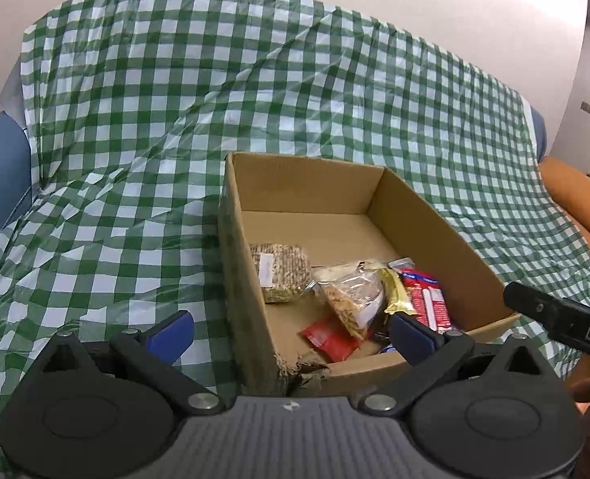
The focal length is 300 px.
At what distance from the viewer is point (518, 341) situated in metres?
0.073

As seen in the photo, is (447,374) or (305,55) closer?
(447,374)

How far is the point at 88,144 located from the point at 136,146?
109mm

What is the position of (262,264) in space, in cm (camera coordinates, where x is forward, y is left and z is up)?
(34.6, 3.8, -2.9)

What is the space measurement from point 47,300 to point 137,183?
28.5 cm

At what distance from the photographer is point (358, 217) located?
548 millimetres

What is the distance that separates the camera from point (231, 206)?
0.320 metres

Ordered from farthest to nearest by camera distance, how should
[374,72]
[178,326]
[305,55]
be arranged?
[374,72] > [305,55] > [178,326]

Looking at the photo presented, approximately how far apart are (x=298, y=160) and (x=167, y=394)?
1.391ft

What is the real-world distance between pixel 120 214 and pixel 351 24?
674 mm

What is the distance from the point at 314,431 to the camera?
51 mm

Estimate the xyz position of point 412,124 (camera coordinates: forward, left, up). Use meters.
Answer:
(0.740, -0.323, 0.316)

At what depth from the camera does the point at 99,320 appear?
0.287 meters

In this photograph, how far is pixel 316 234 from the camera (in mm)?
481

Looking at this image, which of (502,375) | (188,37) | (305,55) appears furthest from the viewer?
(305,55)

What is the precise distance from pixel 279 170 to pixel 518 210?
34.46 inches

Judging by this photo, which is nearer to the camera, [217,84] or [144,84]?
[144,84]

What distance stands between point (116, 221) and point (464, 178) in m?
0.903

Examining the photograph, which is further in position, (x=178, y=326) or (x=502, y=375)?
(x=178, y=326)

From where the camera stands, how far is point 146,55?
1.569 ft

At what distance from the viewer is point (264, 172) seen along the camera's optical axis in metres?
0.451

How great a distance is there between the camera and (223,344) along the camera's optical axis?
0.310 m

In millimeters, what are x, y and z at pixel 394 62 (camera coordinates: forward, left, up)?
(673, -265, 473)
